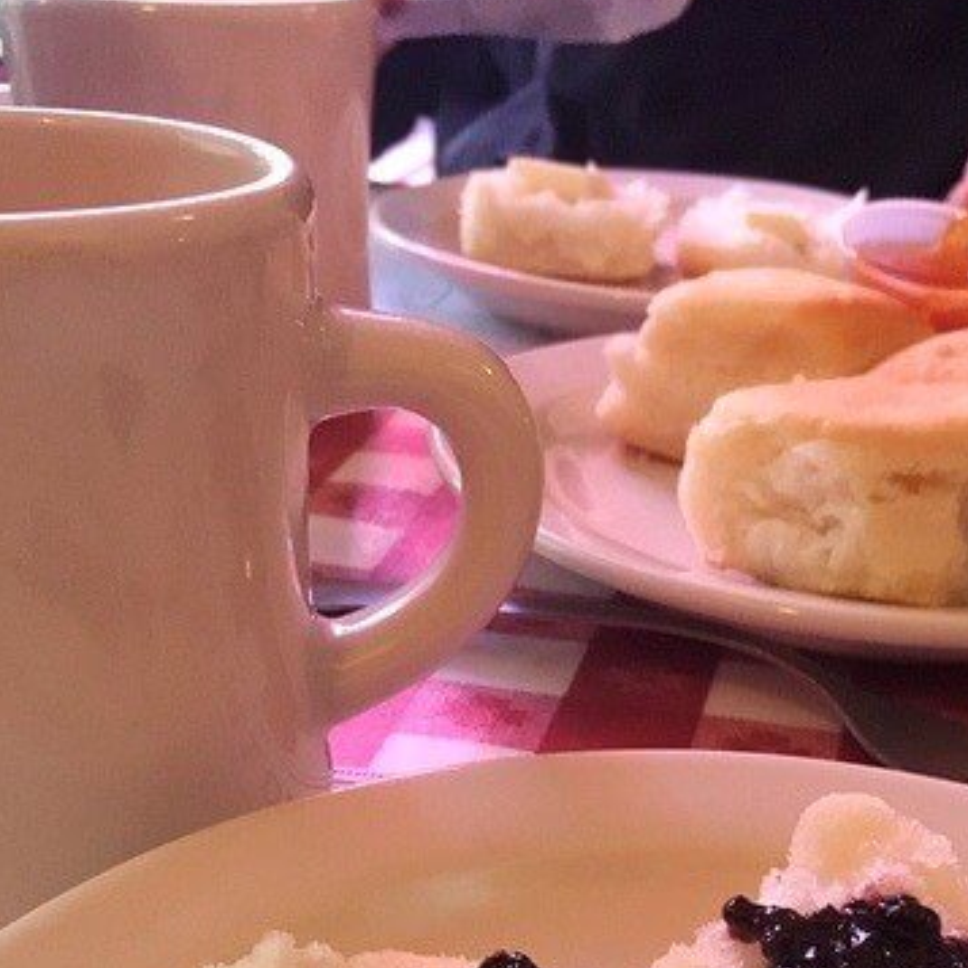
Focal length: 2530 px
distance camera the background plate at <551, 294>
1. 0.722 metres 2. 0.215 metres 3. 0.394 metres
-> 1
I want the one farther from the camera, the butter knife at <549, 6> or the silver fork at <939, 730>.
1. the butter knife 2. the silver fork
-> 1
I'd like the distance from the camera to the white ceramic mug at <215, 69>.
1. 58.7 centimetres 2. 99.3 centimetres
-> 1
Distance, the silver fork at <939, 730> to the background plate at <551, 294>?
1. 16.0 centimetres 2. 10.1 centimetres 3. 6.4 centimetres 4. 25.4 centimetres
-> 4
